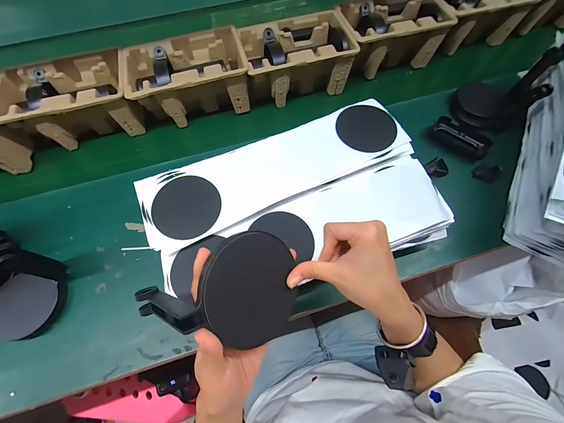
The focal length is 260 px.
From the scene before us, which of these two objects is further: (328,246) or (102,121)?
(102,121)

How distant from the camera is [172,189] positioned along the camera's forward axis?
0.37m

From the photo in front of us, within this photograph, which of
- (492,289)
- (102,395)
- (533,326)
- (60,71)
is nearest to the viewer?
(60,71)

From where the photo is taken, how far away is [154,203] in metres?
0.36

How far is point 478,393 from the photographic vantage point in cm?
29.3

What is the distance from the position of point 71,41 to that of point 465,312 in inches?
64.15

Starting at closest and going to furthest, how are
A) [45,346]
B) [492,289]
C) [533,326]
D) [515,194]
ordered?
[45,346] → [515,194] → [492,289] → [533,326]

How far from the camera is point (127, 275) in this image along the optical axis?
42.6 cm

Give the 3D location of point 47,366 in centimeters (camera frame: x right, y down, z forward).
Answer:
(-33.4, 22.1, 37.1)

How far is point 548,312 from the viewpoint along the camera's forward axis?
0.90 m

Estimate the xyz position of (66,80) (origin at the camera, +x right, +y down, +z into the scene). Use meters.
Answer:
(-0.417, -0.254, 0.504)

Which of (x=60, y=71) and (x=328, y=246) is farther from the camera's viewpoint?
(x=60, y=71)

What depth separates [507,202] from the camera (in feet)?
1.52

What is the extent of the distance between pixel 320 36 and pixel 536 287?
86.3cm

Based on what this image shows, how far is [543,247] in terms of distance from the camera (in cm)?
42.3

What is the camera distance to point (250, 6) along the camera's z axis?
96.4cm

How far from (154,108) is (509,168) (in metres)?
0.69

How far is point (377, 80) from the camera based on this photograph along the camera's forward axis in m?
0.62

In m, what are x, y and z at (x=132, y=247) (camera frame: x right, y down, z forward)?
(-0.253, 0.062, 0.442)

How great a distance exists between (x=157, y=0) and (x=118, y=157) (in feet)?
2.53

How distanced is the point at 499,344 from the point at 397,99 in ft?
2.87

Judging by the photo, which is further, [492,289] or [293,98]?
[492,289]

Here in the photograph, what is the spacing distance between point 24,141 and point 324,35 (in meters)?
0.65
